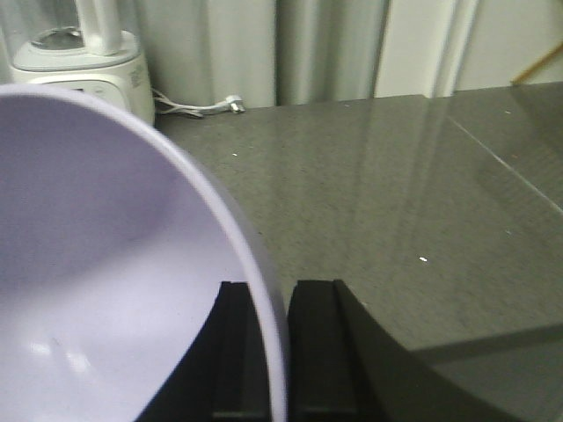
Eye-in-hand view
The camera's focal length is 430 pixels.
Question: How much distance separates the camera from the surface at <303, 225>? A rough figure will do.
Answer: around 637 mm

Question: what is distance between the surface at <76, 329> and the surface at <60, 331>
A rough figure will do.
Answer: around 6 mm

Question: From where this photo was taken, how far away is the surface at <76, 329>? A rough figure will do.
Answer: around 159 mm

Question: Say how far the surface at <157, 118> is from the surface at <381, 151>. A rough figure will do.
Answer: around 453 mm

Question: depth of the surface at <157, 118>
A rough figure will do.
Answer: around 896 mm

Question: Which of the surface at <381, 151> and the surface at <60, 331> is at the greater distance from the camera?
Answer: the surface at <381, 151>

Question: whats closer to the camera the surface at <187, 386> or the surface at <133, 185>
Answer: the surface at <187, 386>

